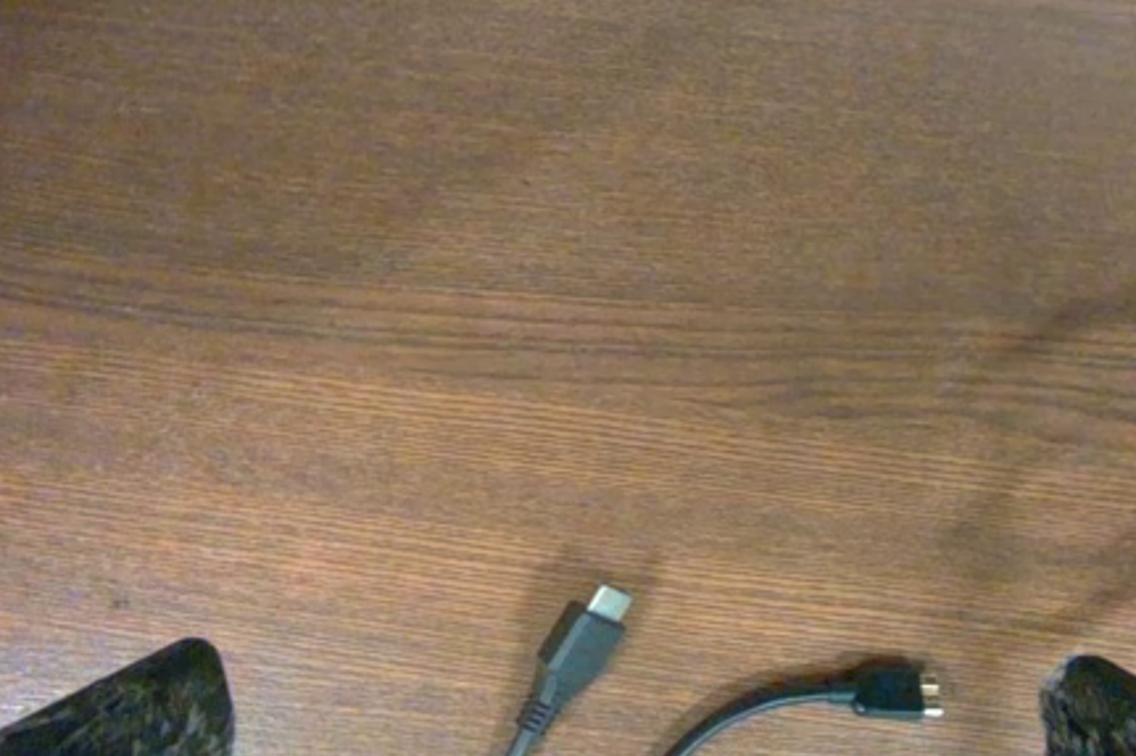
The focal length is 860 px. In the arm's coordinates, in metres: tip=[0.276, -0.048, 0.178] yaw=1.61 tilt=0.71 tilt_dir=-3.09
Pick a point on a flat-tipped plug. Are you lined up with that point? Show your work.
Flat-tipped plug: at (583, 633)
Going straight down, the gripper lands at: (661, 640)
Gap right in the image ≈ -0.024 m
Gap up in the image ≈ 0.002 m
Image right, in the arm's axes = (cos(yaw), sin(yaw)) = (cos(1.61), sin(1.61)) = (-0.039, 0.999)
Image up, in the arm's axes = (-sin(yaw), cos(yaw)) = (-0.999, -0.039)
Move = gap right × image right + gap up × image up = -0.024 × (-0.039, 0.999) + 0.002 × (-0.999, -0.039) = (-0.001, -0.024) m
Goal = tip + move = (0.276, -0.048) + (-0.001, -0.024) = (0.275, -0.072) m
Length of the move = √((-0.001)² + (-0.024)²) = 0.024 m
Lined up (within 0.02 m)? 0.024 ≥ 0.02, so no
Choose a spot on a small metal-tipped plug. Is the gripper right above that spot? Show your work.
Small metal-tipped plug: at (894, 691)
Going straight down, the gripper lands at: (661, 640)
Gap right in the image ≈ 0.073 m
Gap up in the image ≈ -0.015 m
Image right, in the arm's axes = (cos(yaw), sin(yaw)) = (cos(1.61), sin(1.61)) = (-0.039, 0.999)
Image up, in the arm's axes = (-sin(yaw), cos(yaw)) = (-0.999, -0.039)
Move = gap right × image right + gap up × image up = 0.073 × (-0.039, 0.999) + (-0.015) × (-0.999, -0.039) = (0.012, 0.074) m
Goal = tip + move = (0.276, -0.048) + (0.012, 0.074) = (0.288, 0.026) m
Length of the move = √(0.012² + 0.074²) = 0.075 m
Lined up (within 0.02 m)? 0.075 ≥ 0.02, so no
